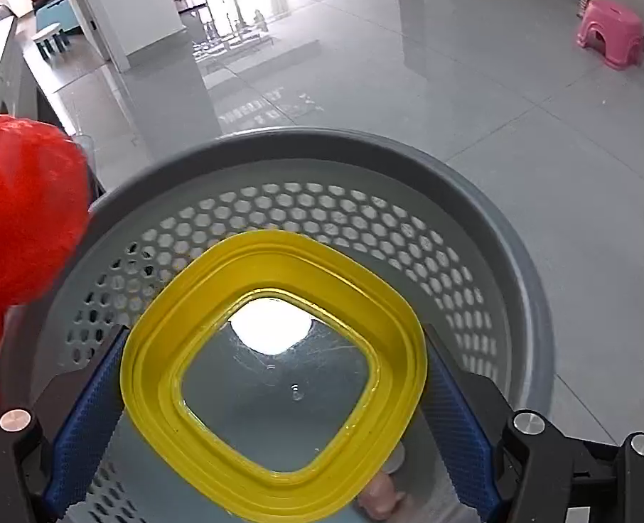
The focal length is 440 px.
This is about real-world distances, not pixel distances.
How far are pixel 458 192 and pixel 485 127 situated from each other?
1.276 m

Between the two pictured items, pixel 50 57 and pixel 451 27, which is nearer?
pixel 451 27

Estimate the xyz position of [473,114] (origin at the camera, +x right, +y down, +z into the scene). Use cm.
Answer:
(52.3, -48.3, 135.3)

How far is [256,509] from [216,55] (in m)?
2.207

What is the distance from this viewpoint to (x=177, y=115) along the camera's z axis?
1.649 m

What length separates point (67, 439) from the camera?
0.223ft

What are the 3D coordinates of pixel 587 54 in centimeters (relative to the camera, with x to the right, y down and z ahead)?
(120.9, -87.4, 150.9)

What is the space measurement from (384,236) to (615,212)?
110.5cm

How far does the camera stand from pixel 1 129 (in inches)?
5.11

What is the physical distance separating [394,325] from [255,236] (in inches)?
1.84

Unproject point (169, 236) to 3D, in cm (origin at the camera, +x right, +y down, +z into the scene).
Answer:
(-9.8, -1.6, 26.9)

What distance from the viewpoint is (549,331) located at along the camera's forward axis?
0.148 meters

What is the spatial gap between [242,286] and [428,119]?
4.559 feet

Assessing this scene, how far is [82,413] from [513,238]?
167 millimetres

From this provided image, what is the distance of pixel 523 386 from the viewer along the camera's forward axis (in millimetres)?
135

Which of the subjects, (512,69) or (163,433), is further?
(512,69)

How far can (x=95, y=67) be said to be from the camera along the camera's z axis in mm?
2196

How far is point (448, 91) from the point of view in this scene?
1.460 metres

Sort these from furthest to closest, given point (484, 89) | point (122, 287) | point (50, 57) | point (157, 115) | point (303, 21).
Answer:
point (50, 57) → point (303, 21) → point (157, 115) → point (484, 89) → point (122, 287)

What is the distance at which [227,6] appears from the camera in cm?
241.1

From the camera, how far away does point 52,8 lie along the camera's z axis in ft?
8.057

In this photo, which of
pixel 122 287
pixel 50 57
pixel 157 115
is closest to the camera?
pixel 122 287

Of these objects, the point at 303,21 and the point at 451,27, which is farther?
the point at 303,21
